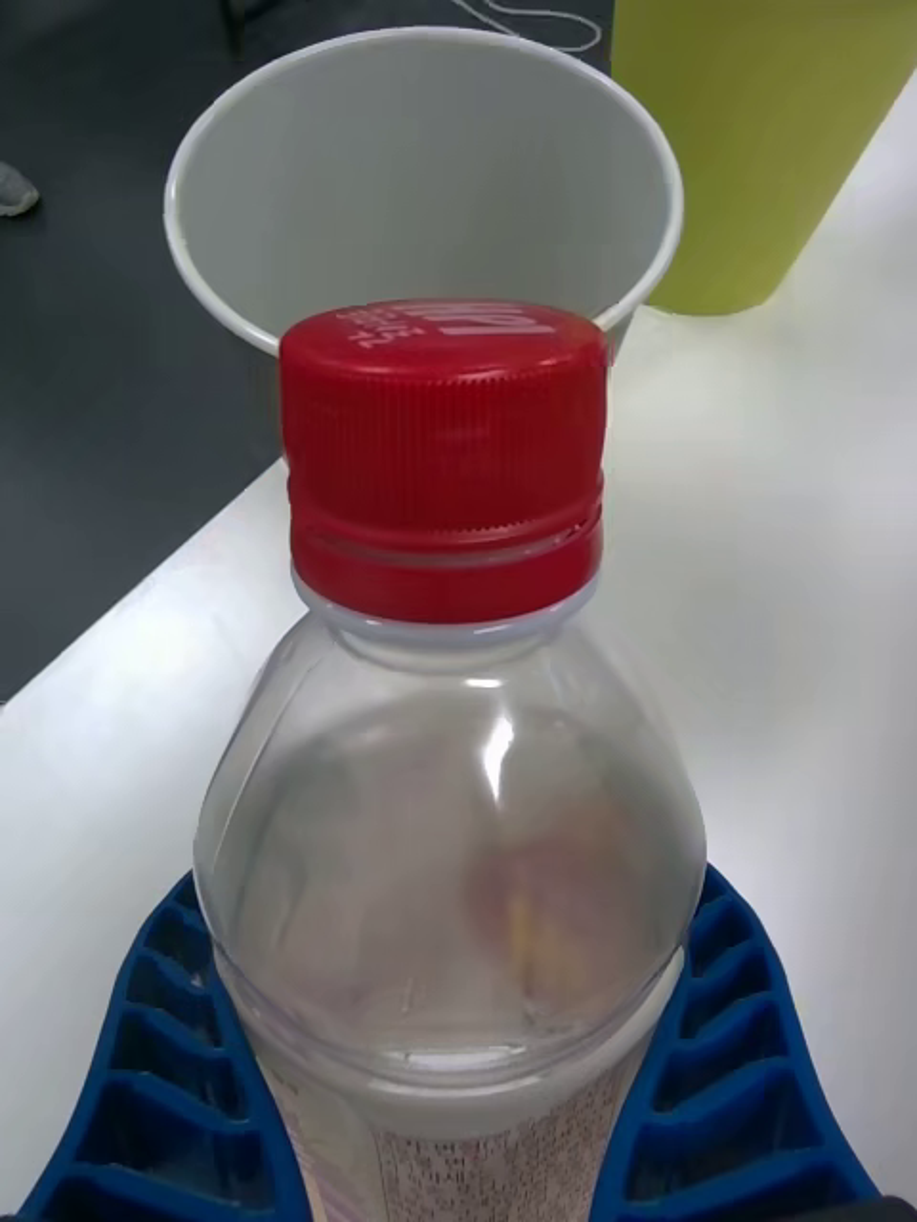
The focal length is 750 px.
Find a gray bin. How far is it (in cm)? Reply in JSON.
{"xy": [423, 212], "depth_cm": 41.6}
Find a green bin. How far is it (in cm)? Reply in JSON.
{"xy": [767, 134], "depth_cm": 43.1}
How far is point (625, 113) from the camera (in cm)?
32.1
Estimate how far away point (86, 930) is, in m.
0.400
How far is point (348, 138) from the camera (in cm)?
37.0
